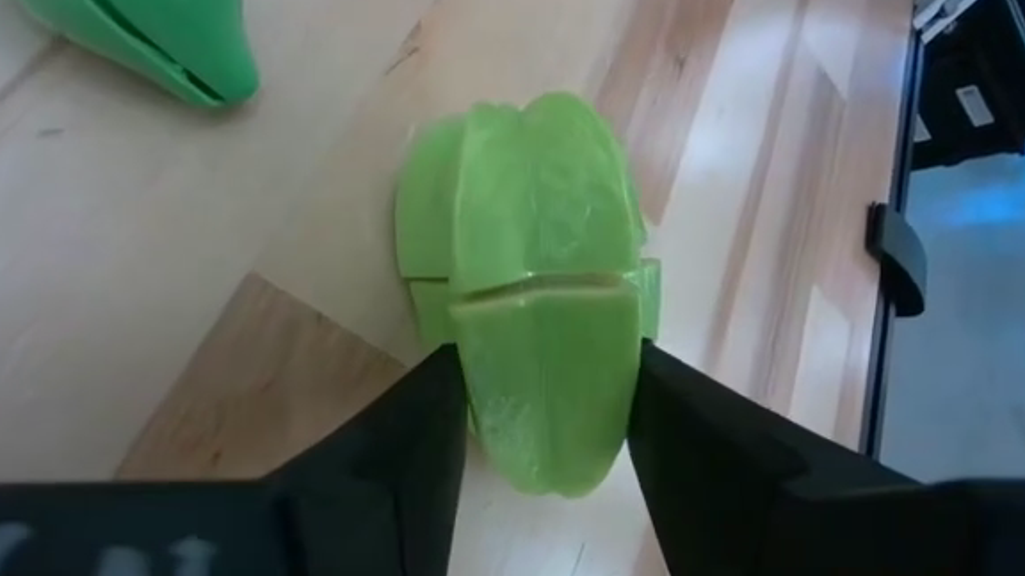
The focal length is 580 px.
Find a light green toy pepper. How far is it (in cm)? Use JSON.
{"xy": [520, 226], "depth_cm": 9.4}
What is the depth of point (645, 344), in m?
0.103
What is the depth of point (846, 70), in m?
0.275
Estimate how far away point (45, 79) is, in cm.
8.8
